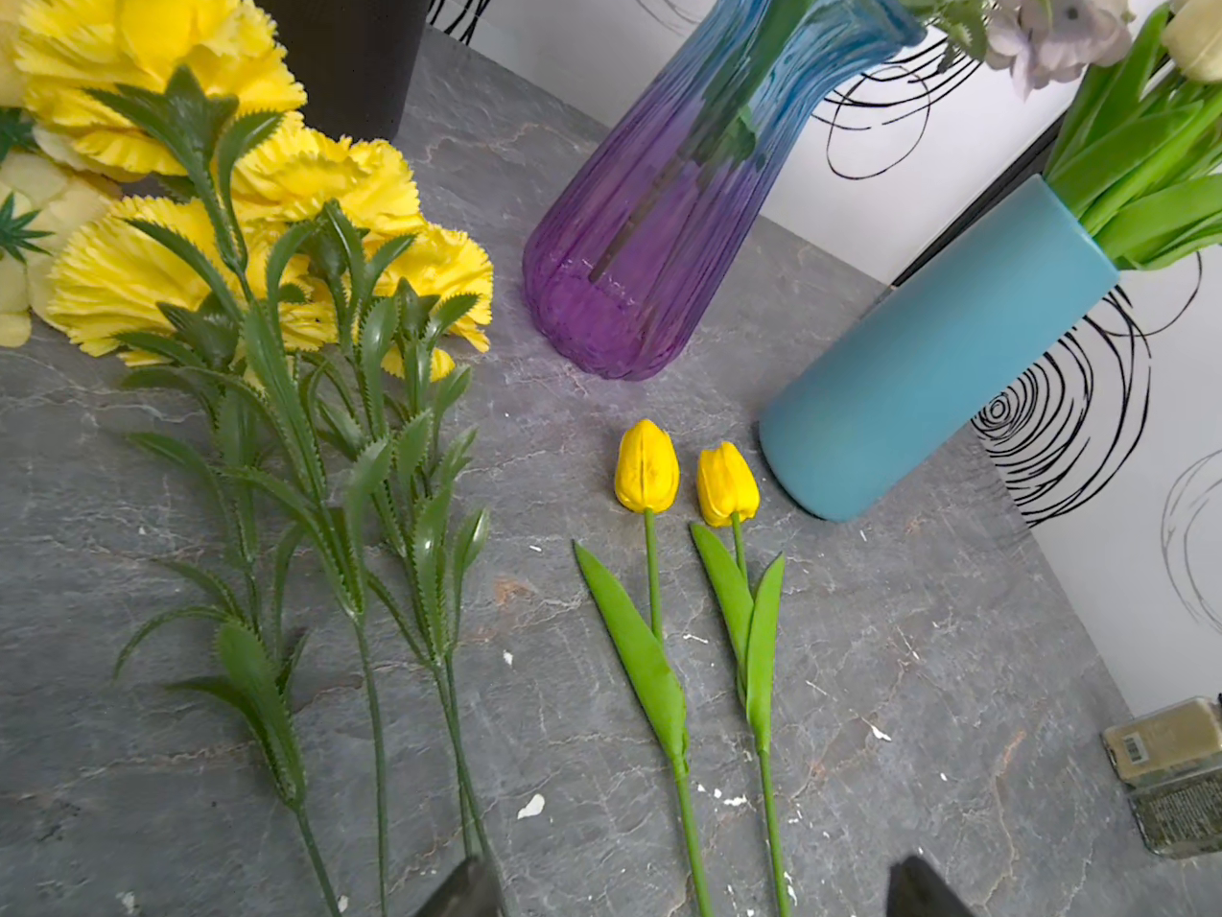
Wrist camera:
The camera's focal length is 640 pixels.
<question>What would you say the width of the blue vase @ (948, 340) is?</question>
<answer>The real-world width of the blue vase @ (948, 340) is close to 8.4 centimetres.</answer>
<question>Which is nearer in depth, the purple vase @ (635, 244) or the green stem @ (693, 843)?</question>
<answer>Measured from the camera, the closer of the purple vase @ (635, 244) and the green stem @ (693, 843) is the green stem.</answer>
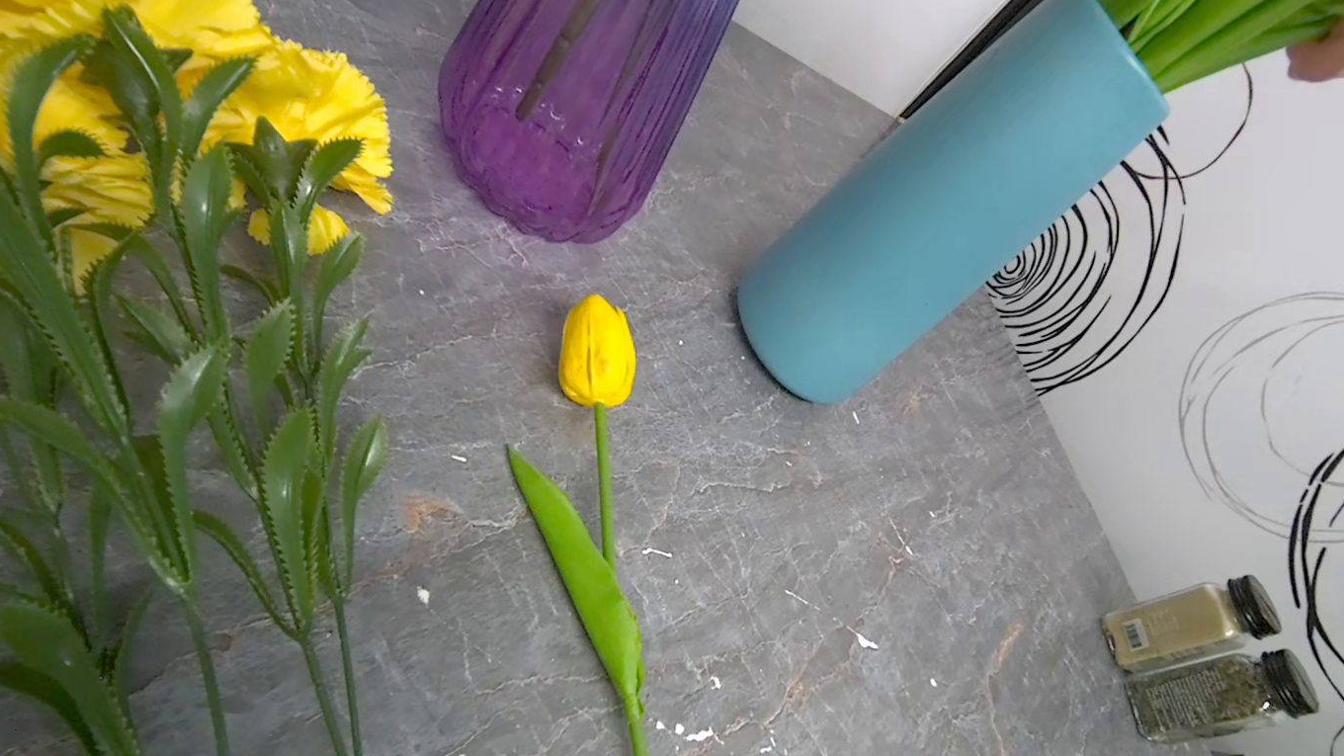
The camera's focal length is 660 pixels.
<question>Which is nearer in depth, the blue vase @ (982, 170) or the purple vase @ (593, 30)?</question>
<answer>Measured from the camera, the closer of the blue vase @ (982, 170) and the purple vase @ (593, 30) is the purple vase.</answer>
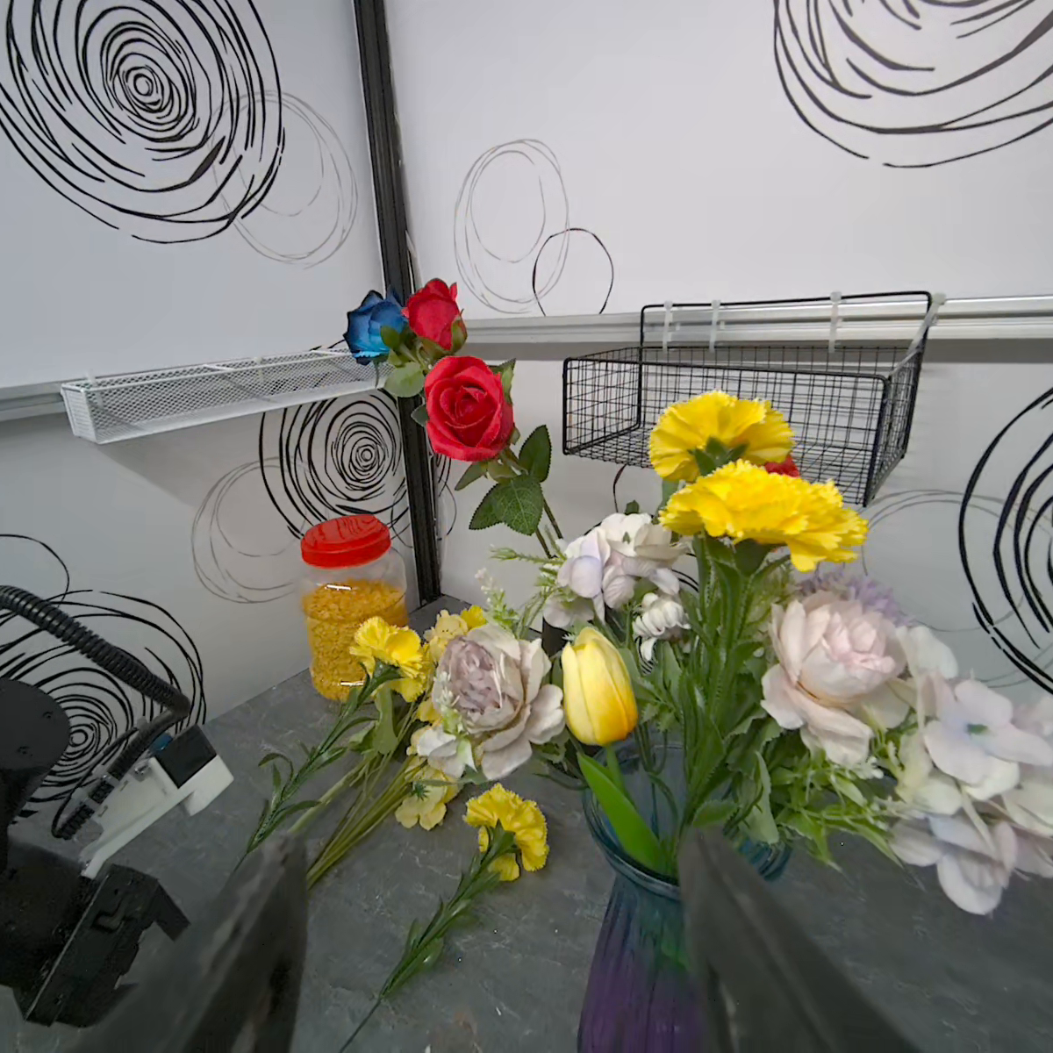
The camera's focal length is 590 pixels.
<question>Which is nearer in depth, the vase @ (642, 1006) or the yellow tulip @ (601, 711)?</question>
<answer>Measured from the camera, the closer of the vase @ (642, 1006) and the yellow tulip @ (601, 711) is the yellow tulip.</answer>
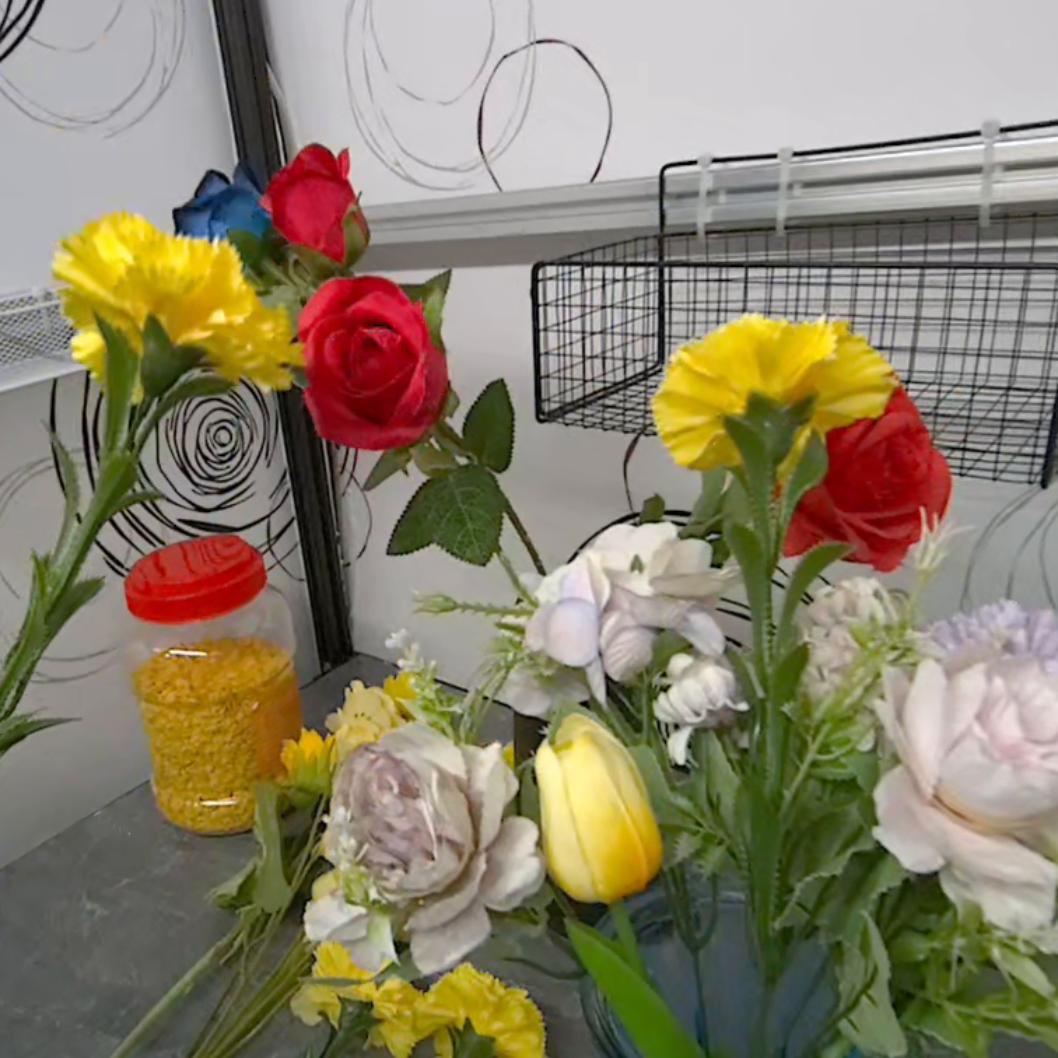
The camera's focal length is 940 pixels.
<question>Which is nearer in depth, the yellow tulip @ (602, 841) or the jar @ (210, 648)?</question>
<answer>Measured from the camera, the closer of the yellow tulip @ (602, 841) and the jar @ (210, 648) is the yellow tulip.</answer>
